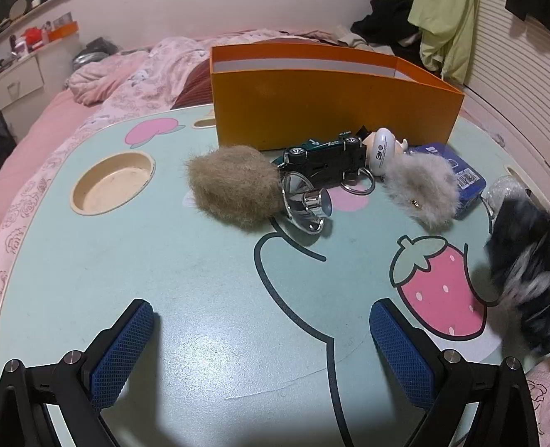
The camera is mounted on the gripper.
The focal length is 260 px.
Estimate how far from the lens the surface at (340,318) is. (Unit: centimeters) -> 11.2 cm.
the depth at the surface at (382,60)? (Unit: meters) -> 0.258 m.
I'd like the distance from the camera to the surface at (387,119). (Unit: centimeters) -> 18.9 cm.
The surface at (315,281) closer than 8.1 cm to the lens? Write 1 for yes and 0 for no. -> 0
